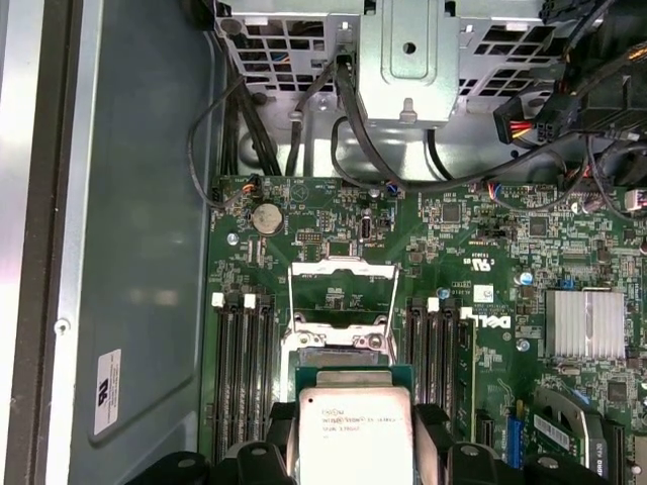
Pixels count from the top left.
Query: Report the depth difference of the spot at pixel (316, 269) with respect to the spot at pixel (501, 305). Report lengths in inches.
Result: -1.6 inches
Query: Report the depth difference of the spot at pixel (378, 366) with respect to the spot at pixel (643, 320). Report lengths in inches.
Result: -3.8 inches
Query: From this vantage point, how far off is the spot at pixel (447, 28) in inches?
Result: 7.6 inches
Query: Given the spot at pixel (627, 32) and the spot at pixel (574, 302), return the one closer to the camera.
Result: the spot at pixel (627, 32)
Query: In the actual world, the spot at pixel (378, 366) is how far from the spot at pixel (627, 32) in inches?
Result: 7.8 inches
